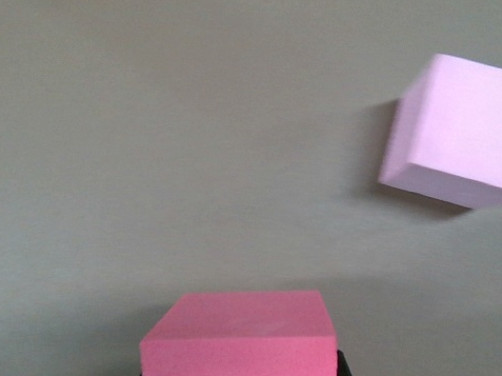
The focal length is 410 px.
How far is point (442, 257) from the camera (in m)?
0.253
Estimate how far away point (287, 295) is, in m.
0.170
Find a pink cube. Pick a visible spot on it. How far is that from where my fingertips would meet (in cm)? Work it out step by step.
Where the fingertips would meet: at (249, 367), depth ~ 16.4 cm
Pink cube: at (474, 126), depth ~ 20.0 cm
Forward = object depth - fingertip depth = 20.0 - 16.4 = 3.6 cm
Right of the fingertips ~ 10.9 cm
Down from the fingertips ~ -10.5 cm
Straight-line distance = sqrt(forward**2 + right**2 + down**2) = sqrt(3.6**2 + 10.9**2 + (-10.5)**2) = 15.6 cm
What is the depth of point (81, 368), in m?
0.250
